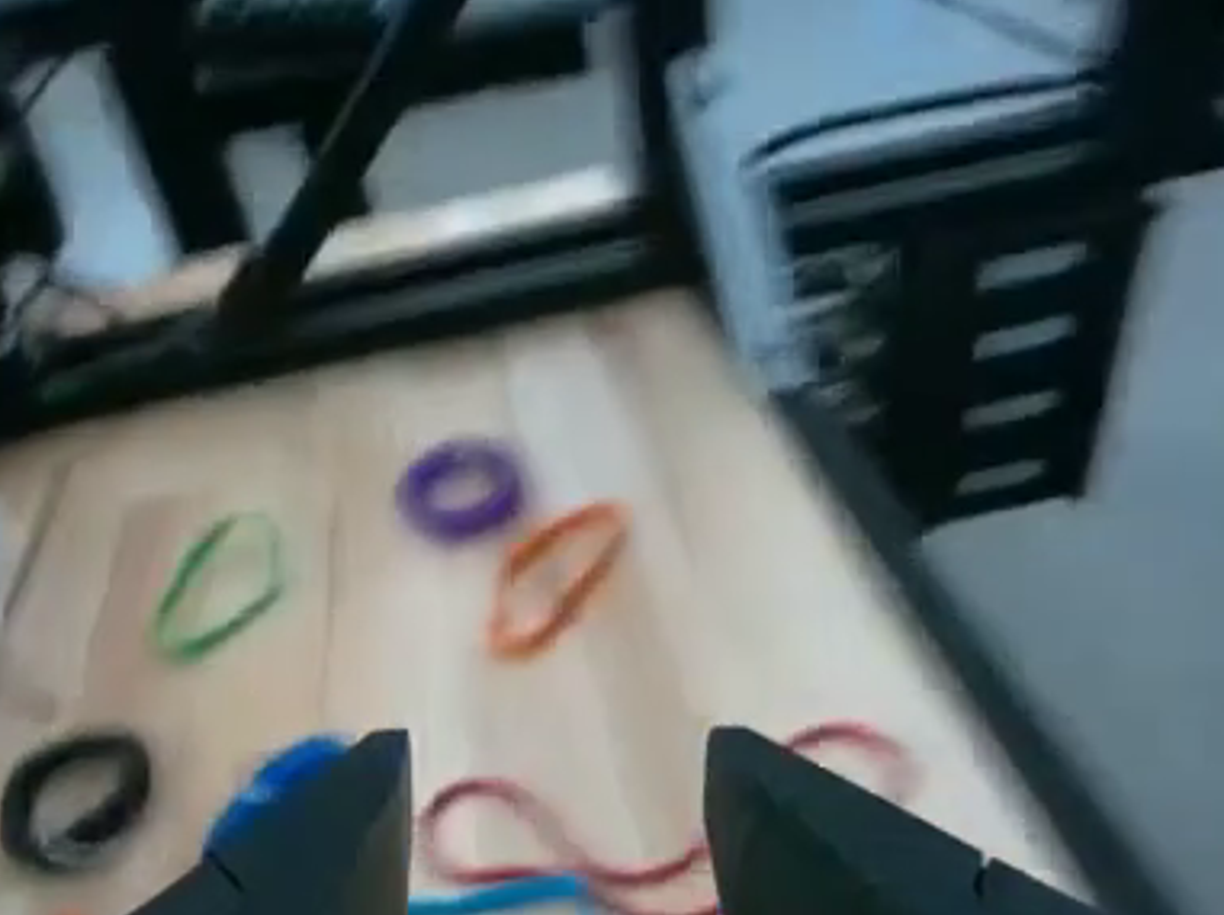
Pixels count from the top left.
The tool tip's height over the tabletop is 16 cm.
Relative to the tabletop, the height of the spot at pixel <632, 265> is 2 cm.
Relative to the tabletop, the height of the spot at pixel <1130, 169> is 2 cm.
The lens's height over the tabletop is 24 cm.
